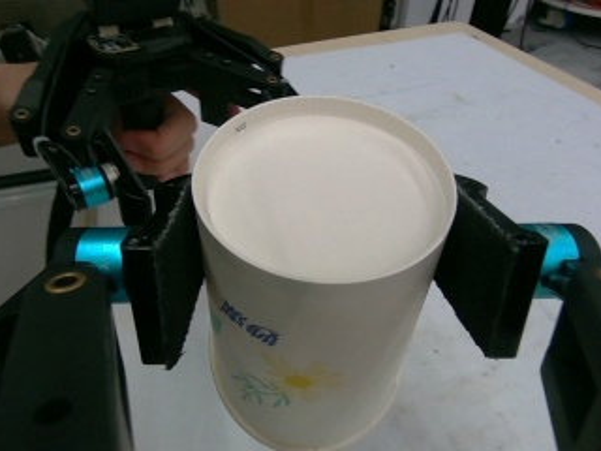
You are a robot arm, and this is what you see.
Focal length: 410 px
In this picture, how far from the camera is the spot at pixel column 545, row 320? Answer: 0.248 m
In this picture, how far from the camera is the spot at pixel column 179, row 25? Answer: 0.206 m
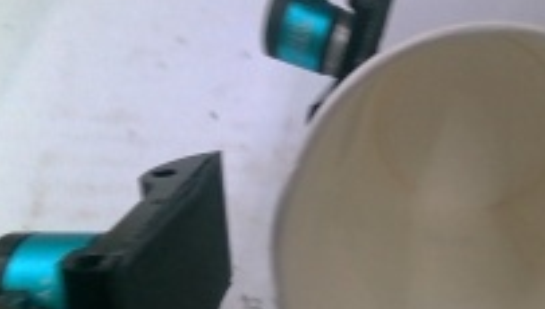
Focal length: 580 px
In this picture, how far from the camera is the spot at pixel column 371, row 307? Answer: 0.102 m
In this picture, how far from the camera is the spot at pixel column 251, row 57? Answer: 0.267 m
